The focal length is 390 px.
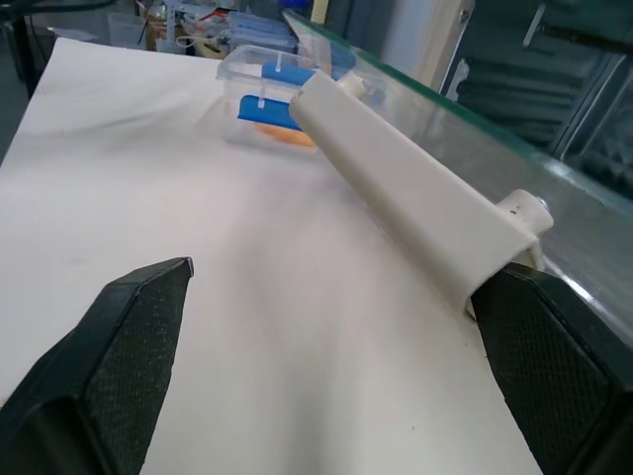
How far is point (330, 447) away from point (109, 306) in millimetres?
123

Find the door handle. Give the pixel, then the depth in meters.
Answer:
(406,202), 0.111 meters

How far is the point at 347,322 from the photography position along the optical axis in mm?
216

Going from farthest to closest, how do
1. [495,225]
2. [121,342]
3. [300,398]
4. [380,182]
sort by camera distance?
[300,398] > [380,182] > [495,225] > [121,342]

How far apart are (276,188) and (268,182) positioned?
0.036 ft

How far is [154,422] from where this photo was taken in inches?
2.96

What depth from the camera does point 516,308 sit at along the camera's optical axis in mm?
77

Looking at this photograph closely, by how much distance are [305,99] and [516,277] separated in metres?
0.120

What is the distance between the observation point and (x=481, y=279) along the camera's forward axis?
3.36 inches

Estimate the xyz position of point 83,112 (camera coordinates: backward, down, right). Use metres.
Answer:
(-0.374, -0.119, -0.219)

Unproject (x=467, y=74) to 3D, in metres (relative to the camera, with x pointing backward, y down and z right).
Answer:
(-0.298, -0.124, 0.120)

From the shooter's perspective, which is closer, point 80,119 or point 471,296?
point 471,296

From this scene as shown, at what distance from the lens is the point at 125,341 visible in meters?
0.065

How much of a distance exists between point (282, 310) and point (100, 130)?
260mm

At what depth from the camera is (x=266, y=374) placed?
18.0 centimetres

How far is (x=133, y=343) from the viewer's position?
0.222 ft

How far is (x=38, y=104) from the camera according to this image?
0.367m

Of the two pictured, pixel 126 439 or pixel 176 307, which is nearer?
pixel 126 439
